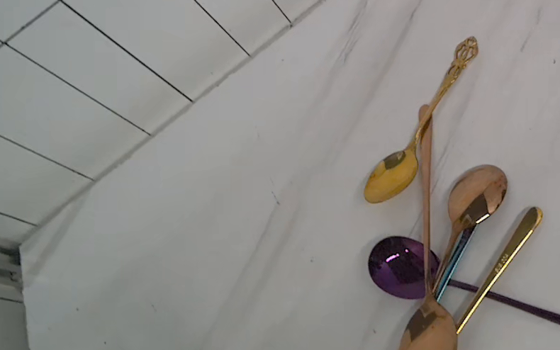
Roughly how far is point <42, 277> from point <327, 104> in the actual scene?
around 30.9 cm
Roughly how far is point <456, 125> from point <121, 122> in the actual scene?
around 30.8 cm
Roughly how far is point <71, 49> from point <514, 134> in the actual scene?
around 35.6 cm
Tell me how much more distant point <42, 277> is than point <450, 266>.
around 23.2 cm
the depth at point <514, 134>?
around 31.9 cm
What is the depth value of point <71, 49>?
around 44.9 cm
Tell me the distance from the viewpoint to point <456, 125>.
around 34.9 cm
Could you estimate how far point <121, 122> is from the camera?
around 50.1 cm
